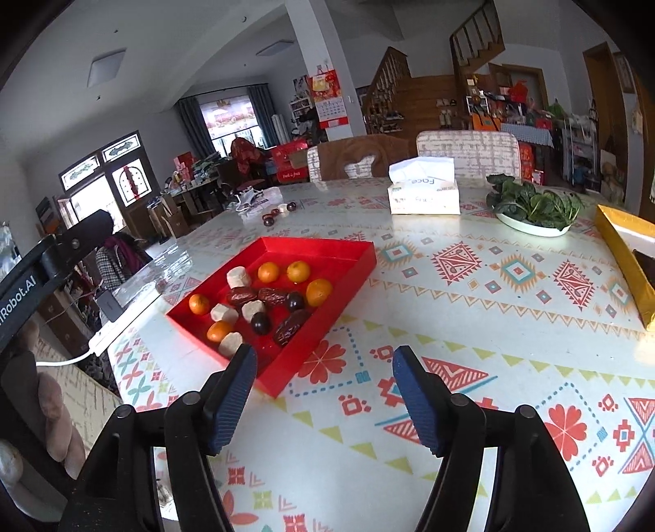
relative depth point 150,158 wrt point 330,357 (cm): 358.4
d(point 219,294, point 150,158) (cm): 551.3
distance camera to point 156,110 (cm): 353.8
less depth (point 219,294 vs point 325,468): point 325,468
range to point 134,345 (cm): 35.1
depth to point 128,244 (cm): 108.5
line length point 325,468 to point 128,244 (cm): 147.8
